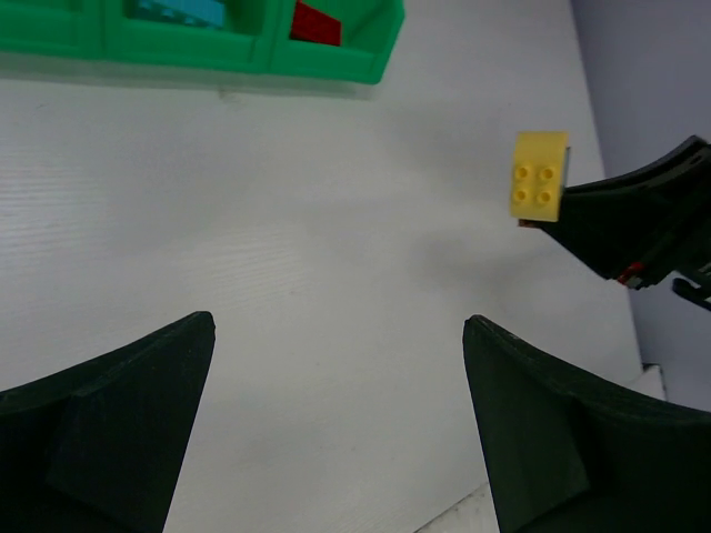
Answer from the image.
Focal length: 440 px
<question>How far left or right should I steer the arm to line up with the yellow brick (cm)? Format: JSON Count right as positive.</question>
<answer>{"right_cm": 13.1}</answer>
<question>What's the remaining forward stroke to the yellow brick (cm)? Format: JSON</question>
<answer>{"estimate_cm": 16.5}</answer>
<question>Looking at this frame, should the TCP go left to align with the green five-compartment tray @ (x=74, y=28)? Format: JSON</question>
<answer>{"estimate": true}</answer>
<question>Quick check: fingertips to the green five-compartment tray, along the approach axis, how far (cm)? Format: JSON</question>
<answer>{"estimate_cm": 21.1}</answer>
